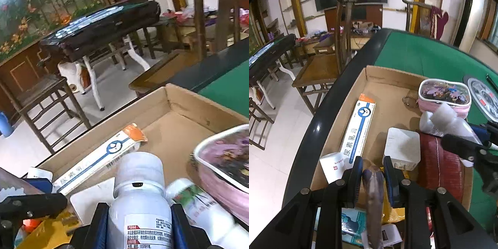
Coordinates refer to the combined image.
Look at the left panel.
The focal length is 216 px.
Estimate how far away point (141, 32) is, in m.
2.466
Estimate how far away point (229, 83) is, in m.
0.298
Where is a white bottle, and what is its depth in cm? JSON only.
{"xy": [138, 222], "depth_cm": 9.5}
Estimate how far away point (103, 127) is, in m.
0.247
